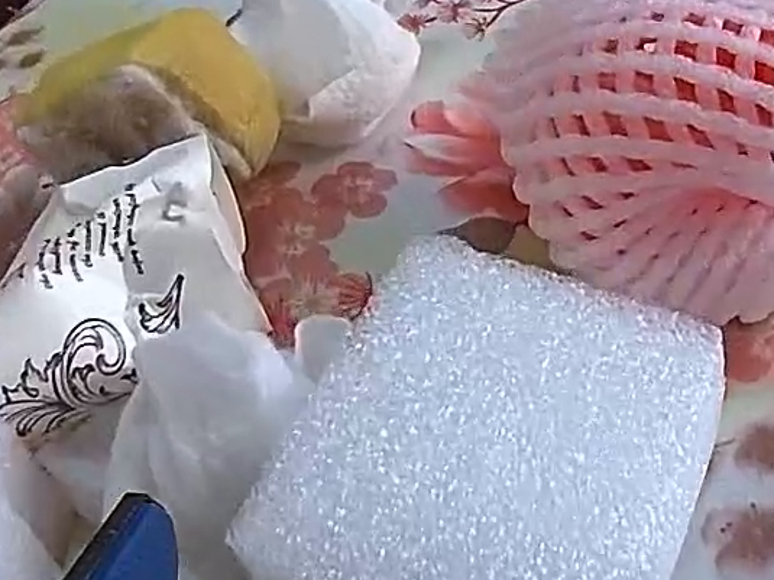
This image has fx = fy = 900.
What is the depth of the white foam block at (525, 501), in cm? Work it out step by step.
Real size ~ 6.3 cm
Opposite edges: (293, 426), (680, 551)
Size in the image = sqrt((680 - 293)**2 + (551 - 426)**2) = 407 px
Distance = focal length * real size / size in the image = 900 * 6.3 / 407 = 13.9 cm
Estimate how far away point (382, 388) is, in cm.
14.2
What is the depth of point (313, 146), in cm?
26.9
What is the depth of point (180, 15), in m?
0.211
